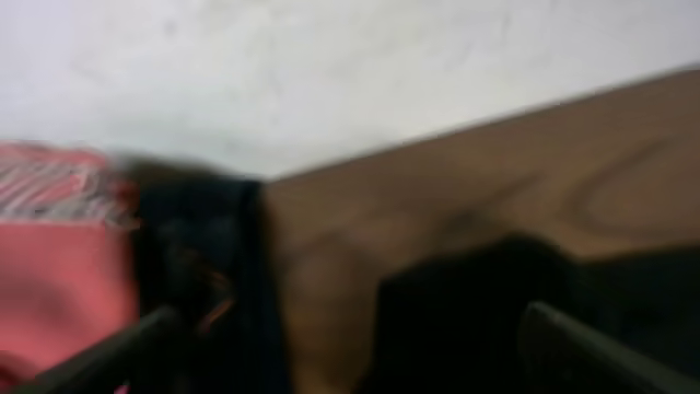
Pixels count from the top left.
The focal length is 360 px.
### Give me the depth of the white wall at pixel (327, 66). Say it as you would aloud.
twenty-four centimetres

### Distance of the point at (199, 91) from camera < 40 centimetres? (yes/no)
yes

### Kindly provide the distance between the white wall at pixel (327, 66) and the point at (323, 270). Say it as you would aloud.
fourteen centimetres

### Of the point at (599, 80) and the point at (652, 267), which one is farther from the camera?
the point at (599, 80)

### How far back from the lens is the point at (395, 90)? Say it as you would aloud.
twenty-five centimetres

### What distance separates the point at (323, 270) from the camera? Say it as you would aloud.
twenty-four centimetres

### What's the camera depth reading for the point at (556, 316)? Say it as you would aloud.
eight centimetres

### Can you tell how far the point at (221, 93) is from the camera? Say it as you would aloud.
twenty-four centimetres

